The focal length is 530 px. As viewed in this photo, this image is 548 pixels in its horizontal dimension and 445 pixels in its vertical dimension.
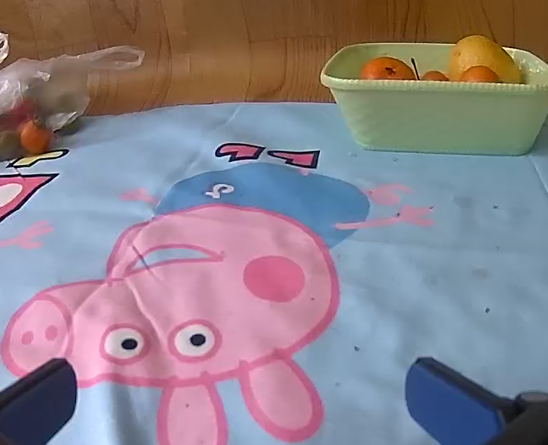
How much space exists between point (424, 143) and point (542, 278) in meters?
0.151

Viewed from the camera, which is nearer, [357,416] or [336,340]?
[357,416]

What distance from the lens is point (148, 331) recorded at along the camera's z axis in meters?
0.222

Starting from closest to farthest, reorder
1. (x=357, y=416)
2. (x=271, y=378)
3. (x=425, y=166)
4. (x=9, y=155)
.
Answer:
(x=357, y=416), (x=271, y=378), (x=425, y=166), (x=9, y=155)

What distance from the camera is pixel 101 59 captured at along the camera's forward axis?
0.502 metres

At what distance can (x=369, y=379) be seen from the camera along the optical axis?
0.615 ft

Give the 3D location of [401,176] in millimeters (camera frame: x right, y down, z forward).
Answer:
(80, -29, 321)

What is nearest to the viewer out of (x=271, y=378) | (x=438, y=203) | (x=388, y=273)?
(x=271, y=378)

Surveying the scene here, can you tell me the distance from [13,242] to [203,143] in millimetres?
165

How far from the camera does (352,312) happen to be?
0.722ft

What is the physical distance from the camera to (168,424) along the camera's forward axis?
0.179 metres

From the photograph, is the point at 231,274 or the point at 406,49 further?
the point at 406,49

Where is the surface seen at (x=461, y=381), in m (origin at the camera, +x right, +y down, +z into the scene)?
(0.044, 0.037, 0.114)

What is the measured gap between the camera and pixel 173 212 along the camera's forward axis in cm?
31.3

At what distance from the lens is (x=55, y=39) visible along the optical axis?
21.96 inches

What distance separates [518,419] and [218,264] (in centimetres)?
19.4

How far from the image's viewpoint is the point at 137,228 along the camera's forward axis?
30.2 centimetres

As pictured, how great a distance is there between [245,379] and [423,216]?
0.458 ft

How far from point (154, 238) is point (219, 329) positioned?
0.090 m

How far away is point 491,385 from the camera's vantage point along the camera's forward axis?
0.575 feet

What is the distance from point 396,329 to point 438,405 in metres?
0.091

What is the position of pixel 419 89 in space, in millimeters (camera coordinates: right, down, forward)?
(92, -84, 317)

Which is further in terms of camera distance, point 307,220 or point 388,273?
point 307,220
